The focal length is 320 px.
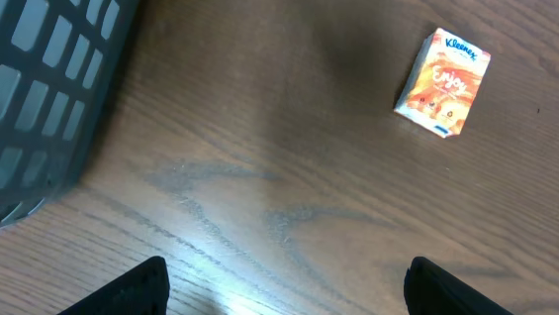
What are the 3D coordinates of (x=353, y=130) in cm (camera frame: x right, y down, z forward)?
(6.3, -2.3, 27.1)

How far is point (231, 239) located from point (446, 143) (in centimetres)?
20.0

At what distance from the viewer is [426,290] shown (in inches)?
3.18

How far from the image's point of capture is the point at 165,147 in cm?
26.3

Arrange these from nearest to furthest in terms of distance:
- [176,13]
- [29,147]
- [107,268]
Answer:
[29,147], [107,268], [176,13]

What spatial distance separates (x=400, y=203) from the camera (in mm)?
268

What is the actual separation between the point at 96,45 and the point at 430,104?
0.788ft

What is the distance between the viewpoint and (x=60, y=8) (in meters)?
0.17

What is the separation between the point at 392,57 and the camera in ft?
0.92

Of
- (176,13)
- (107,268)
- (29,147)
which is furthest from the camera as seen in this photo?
(176,13)

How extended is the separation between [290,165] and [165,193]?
0.339 feet

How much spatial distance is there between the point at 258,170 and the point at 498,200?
208 millimetres

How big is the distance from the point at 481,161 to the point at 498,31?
0.12 metres

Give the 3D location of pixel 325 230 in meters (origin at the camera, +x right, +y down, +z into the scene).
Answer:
(0.038, 0.060, 0.263)

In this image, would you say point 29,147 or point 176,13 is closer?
point 29,147

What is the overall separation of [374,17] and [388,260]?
20.9 centimetres

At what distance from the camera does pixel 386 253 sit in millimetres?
263

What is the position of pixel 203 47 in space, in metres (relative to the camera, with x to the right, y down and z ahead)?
(-0.064, -0.093, 0.272)

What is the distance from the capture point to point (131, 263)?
0.833 feet

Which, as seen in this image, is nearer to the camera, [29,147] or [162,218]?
[29,147]

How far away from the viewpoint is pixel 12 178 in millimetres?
169

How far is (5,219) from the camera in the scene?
7.14 inches

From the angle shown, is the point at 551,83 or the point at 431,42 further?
the point at 551,83
